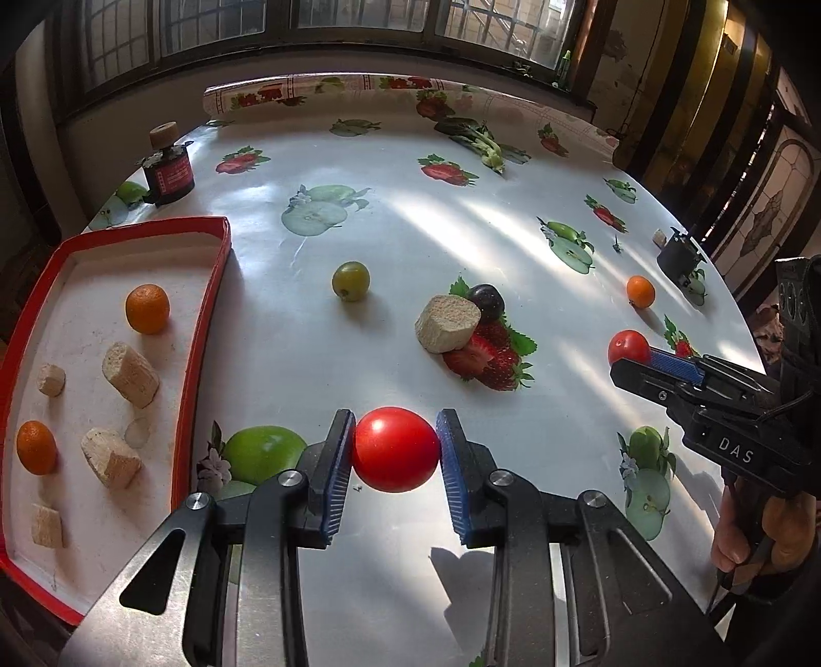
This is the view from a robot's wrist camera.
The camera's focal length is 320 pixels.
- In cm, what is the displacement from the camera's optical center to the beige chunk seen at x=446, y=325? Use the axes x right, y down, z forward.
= (3.0, -0.7, 18.4)
